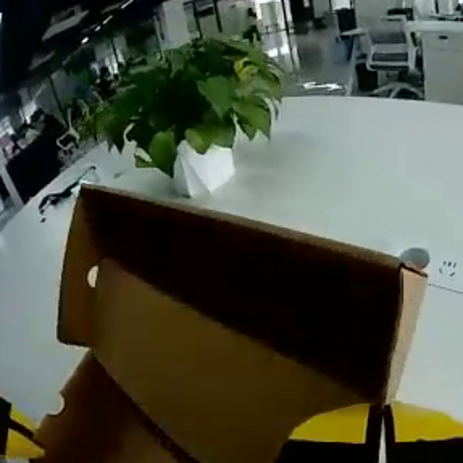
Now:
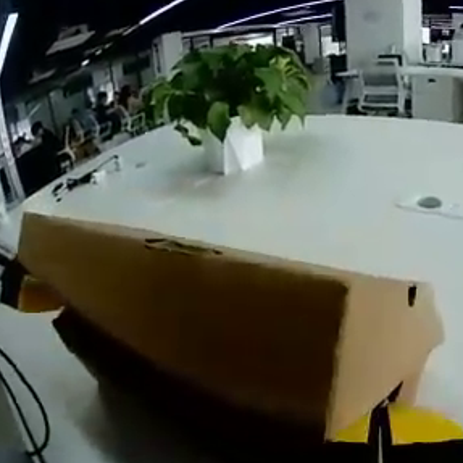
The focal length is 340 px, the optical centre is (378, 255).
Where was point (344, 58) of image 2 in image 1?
[353, 13]
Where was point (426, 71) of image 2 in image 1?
[438, 27]
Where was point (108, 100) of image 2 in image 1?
[112, 74]
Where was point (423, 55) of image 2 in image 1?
[435, 7]
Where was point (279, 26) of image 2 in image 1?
out of view
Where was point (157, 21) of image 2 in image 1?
out of view
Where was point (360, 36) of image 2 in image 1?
out of view
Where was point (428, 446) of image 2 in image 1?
on the gripper
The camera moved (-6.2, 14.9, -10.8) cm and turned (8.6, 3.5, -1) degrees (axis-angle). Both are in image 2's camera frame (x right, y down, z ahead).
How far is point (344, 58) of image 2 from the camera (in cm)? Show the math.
In image 1: (353, 13)
Lens distortion: too large to triangulate
Estimated depth ≈ 481.4 cm
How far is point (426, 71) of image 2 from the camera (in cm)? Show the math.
In image 1: (438, 27)
Lens distortion: too large to triangulate
Estimated depth ≈ 277.4 cm
